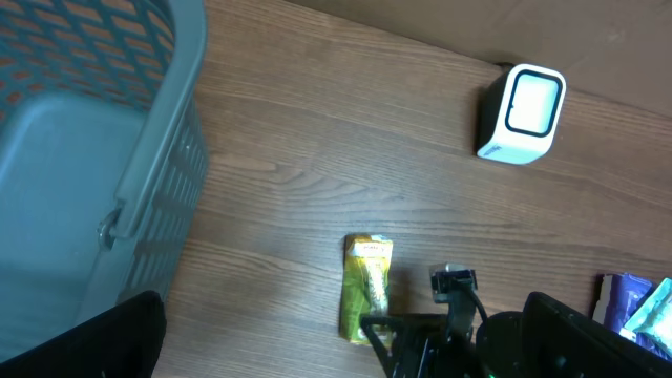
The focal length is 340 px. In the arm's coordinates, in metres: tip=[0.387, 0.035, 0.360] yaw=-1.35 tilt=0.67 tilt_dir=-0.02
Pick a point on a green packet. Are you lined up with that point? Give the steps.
Green packet: pixel (364, 299)
Where the gripper would land, going straight down: (285, 268)
Error right in the picture ~ 0.097 m
Error up in the picture ~ -0.036 m
Picture right, in the arm's axes = (cos(yaw), sin(yaw)) = (cos(-1.35), sin(-1.35)) = (0.219, -0.976)
Picture up, in the arm's axes = (-sin(yaw), cos(yaw)) = (0.976, 0.219)
Move = error right * picture right + error up * picture up = 0.097 * (0.219, -0.976) + (-0.036) * (0.976, 0.219) = (-0.014, -0.103) m
Target = tip + move = (0.387, 0.035) + (-0.014, -0.103) = (0.373, -0.068) m
Length of the move = sqrt((-0.014)**2 + (-0.103)**2) = 0.104 m
Lined up (within 0.02 m)? 0.104 >= 0.02, so no
